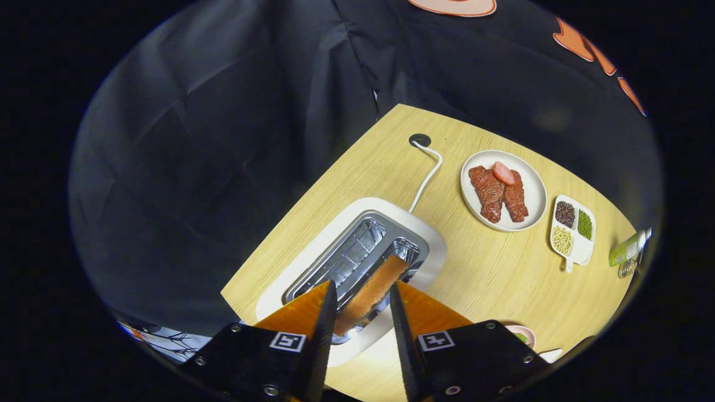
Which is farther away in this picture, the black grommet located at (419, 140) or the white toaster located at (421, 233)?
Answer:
the black grommet
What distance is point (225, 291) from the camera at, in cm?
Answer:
39.2 centimeters
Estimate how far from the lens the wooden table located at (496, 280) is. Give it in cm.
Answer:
27.1 centimeters
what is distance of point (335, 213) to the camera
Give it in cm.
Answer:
43.6 centimeters
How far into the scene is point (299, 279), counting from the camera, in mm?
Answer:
205 millimeters
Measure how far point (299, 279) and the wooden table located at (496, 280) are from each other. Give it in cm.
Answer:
31.8 centimeters
